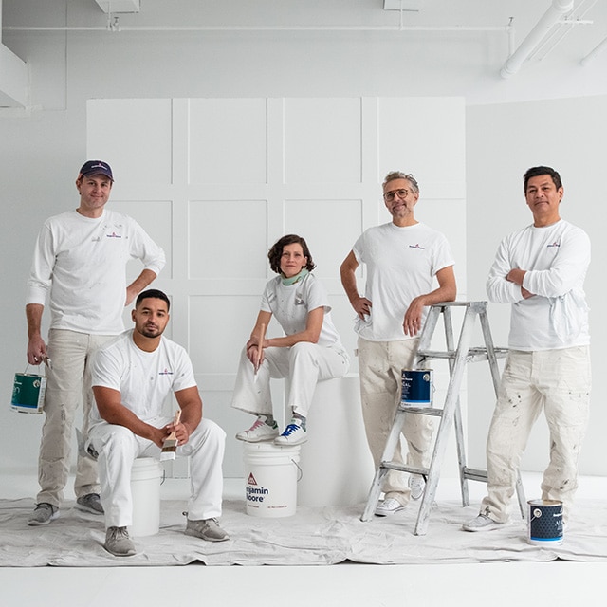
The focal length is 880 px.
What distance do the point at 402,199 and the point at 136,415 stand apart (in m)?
1.71

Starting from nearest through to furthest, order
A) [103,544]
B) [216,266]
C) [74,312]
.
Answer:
1. [103,544]
2. [74,312]
3. [216,266]

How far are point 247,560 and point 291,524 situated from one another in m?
0.68

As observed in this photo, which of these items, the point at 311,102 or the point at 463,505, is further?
the point at 311,102

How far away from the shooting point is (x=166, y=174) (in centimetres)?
572

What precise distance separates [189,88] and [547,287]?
3.63 metres

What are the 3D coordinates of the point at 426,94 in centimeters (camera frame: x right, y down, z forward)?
(91, -154, 648)

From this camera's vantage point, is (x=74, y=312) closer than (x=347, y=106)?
Yes

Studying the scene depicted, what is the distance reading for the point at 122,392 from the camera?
12.9 feet

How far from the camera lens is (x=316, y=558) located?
3.55m

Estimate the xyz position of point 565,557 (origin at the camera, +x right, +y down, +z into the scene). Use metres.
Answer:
(1.05, 1.02, 3.52)

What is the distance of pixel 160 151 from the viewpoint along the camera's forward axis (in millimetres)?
5723

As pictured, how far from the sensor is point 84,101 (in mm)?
6523

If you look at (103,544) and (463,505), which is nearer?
(103,544)

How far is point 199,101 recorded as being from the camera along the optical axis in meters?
5.73

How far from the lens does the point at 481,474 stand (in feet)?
14.1

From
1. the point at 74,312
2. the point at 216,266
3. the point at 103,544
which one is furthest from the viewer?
the point at 216,266

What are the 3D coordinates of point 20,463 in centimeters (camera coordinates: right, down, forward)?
(-206, 117, 640)

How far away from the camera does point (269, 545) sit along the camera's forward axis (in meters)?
3.74

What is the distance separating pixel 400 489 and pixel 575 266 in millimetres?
1478

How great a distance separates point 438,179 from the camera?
5688 mm

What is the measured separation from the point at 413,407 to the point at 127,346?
1.36 meters

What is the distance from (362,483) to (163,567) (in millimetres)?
1552
